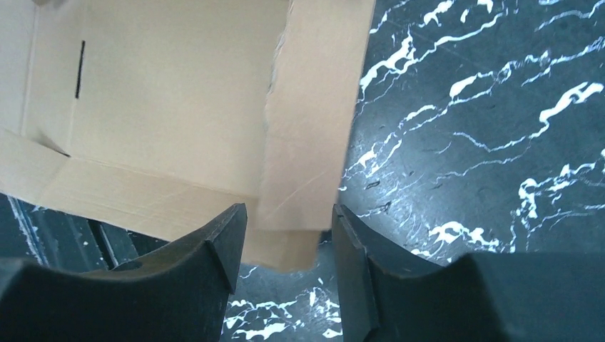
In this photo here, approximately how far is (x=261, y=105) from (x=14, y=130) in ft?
0.882

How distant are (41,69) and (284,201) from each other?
1.092ft

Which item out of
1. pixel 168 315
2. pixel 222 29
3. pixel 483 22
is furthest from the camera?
pixel 222 29

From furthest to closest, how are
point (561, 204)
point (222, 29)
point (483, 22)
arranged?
point (222, 29) > point (483, 22) > point (561, 204)

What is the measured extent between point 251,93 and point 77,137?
199 mm

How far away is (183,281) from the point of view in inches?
2.79

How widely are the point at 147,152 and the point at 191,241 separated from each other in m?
0.251

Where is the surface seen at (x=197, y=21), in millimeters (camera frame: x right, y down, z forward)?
(-105, -153, 307)

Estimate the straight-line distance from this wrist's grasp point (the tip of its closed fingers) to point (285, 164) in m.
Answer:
0.046

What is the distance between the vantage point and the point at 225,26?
0.989ft

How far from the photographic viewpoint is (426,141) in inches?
10.48

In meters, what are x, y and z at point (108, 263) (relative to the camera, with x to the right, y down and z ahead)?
(-0.200, 0.092, 0.314)

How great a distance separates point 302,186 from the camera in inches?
7.70

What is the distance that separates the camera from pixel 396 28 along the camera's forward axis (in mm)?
280

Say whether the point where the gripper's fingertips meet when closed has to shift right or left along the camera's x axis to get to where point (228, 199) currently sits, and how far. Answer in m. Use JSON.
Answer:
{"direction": "left", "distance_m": 0.061}

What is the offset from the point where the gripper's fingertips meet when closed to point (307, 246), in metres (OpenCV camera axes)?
(0.011, 0.039, 0.092)

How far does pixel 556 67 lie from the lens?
25.4 centimetres

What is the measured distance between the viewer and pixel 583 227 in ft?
0.787

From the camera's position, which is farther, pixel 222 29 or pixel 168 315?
pixel 222 29

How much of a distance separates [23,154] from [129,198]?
12.9 centimetres

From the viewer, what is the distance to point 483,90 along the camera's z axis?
0.860ft

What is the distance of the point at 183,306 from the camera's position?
0.232ft

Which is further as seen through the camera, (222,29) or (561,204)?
(222,29)

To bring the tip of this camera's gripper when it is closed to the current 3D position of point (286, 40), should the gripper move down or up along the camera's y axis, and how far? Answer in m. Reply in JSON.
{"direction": "up", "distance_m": 0.095}

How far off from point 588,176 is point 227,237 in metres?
0.287

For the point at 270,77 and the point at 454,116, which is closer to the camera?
the point at 454,116

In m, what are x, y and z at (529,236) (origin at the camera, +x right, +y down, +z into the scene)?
(0.182, 0.050, 0.246)
